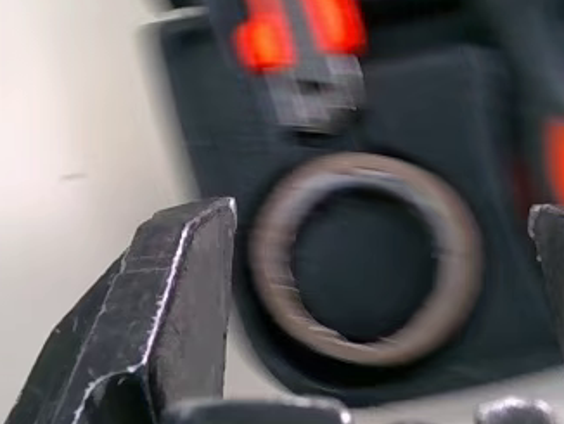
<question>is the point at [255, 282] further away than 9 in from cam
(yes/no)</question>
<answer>No.</answer>
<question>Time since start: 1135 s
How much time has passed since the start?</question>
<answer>1135 s</answer>
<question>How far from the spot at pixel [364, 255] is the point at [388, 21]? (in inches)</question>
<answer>2.6 in.</answer>
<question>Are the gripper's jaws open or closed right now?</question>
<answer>The gripper is open, with a wide gap between its jaws.</answer>
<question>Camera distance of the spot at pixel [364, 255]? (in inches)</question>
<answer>6.4 in.</answer>
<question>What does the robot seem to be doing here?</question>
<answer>It seems to be moving its gripper over a dark holder with a ring on it, perhaps to pick up the ring.</answer>
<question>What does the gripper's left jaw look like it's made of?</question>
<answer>Dark, worn metal</answer>
